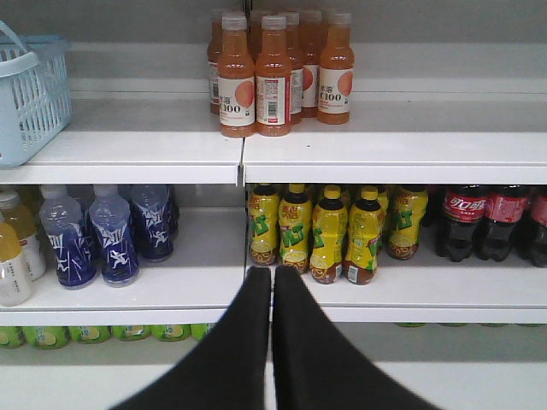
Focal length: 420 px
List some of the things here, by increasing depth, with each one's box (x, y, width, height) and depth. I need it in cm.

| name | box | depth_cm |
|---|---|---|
| light blue plastic basket | [0, 21, 72, 146] | 64.8 |
| blue bottle | [39, 184, 57, 105] | 76.4 |
| blue bottle | [90, 184, 48, 103] | 77.1 |
| yellow bottle | [344, 185, 38, 99] | 77.9 |
| yellow bottle | [0, 190, 46, 90] | 78.1 |
| yellow bottle | [310, 184, 38, 100] | 78.1 |
| yellow bottle | [279, 184, 34, 89] | 80.2 |
| blue bottle | [67, 184, 32, 76] | 80.5 |
| yellow bottle | [248, 184, 31, 82] | 83.0 |
| blue bottle | [131, 184, 43, 78] | 84.9 |
| dark cola bottle | [473, 184, 56, 77] | 84.9 |
| dark cola bottle | [435, 184, 53, 78] | 85.6 |
| yellow bottle | [387, 185, 41, 75] | 85.9 |
| dark cola bottle | [515, 186, 32, 81] | 90.0 |
| green bottle | [23, 326, 46, 23] | 99.1 |
| green bottle | [69, 325, 42, 19] | 101.1 |
| green bottle | [111, 325, 40, 16] | 102.5 |
| green bottle | [151, 325, 40, 17] | 102.6 |

